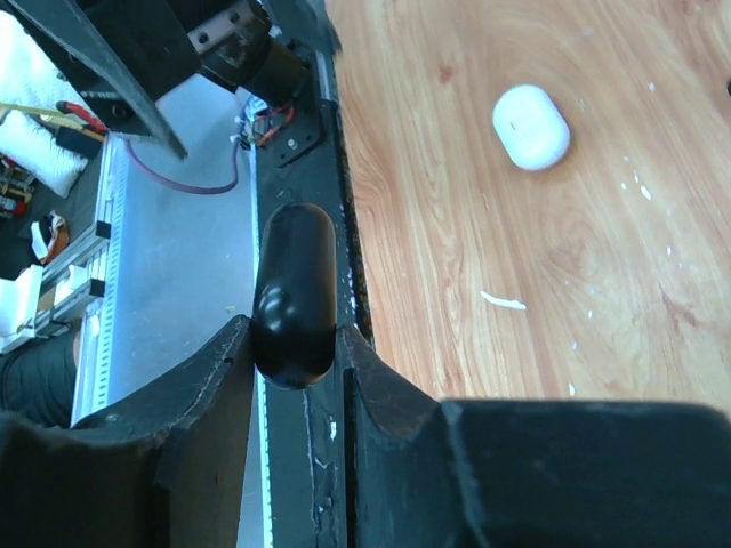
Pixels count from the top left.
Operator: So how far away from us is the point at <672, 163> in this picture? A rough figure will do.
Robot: 305 mm
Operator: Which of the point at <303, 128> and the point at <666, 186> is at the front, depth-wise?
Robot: the point at <666, 186>
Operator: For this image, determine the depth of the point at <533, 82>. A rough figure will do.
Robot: 375 mm
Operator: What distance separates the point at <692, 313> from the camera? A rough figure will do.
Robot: 280 mm
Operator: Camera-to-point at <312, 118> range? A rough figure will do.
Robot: 517 mm
